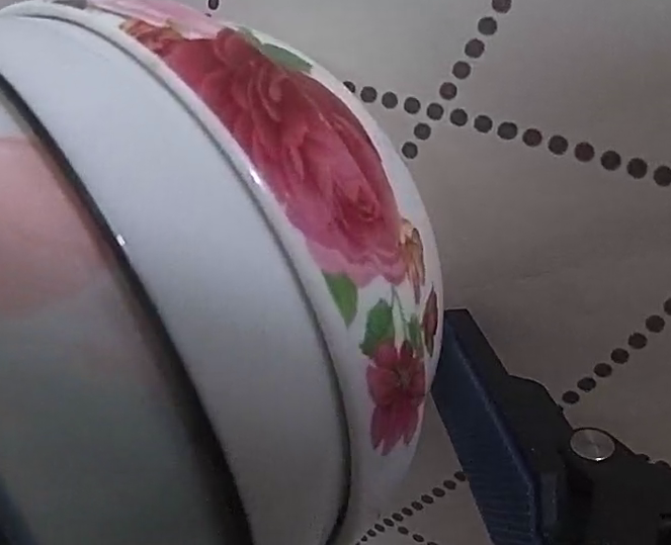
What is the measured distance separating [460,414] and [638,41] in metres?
0.061

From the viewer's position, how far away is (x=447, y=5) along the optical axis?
0.089 m

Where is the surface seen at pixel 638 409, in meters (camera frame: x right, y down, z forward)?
(0.052, 0.025, 0.097)

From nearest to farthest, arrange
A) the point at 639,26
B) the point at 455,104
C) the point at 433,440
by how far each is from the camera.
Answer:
the point at 639,26 → the point at 455,104 → the point at 433,440

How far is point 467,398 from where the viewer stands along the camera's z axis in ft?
0.318

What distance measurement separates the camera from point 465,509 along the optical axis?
130 mm

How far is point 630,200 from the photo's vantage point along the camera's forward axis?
8.6 centimetres

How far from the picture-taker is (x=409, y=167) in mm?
105

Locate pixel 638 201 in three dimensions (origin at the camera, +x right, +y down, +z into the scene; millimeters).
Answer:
(45, -9, 85)

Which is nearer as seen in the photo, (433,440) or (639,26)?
(639,26)

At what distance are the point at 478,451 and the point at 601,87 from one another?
2.18 inches

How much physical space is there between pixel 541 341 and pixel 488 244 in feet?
0.064

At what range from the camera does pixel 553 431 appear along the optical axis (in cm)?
8.6

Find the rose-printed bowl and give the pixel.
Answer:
(311, 178)

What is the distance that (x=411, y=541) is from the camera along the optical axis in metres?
0.145

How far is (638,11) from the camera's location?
2.89 inches

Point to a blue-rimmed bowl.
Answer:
[17, 279]

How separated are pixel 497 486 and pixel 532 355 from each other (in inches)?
1.16

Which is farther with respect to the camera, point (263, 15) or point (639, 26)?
point (263, 15)
